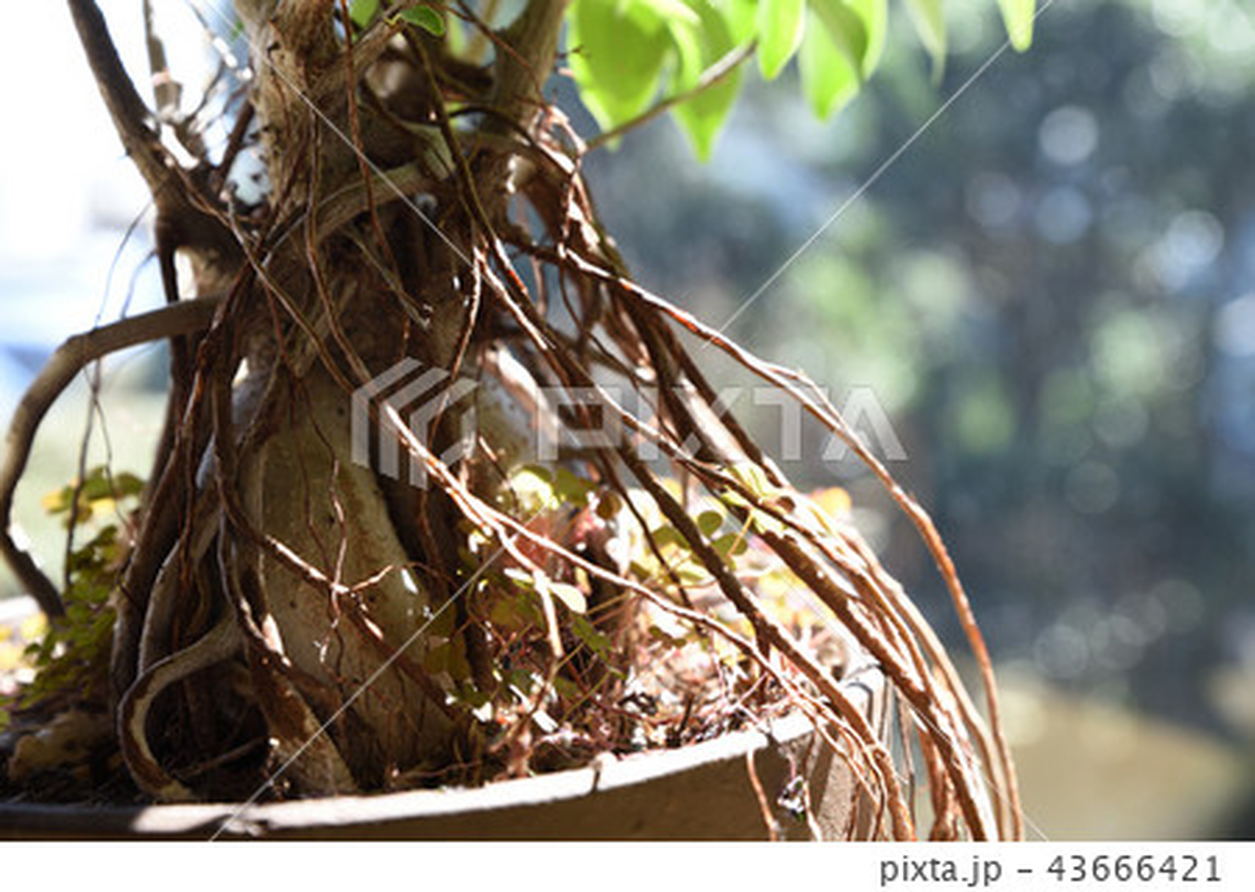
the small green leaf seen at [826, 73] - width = 2 cm
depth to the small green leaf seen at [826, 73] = 61 cm
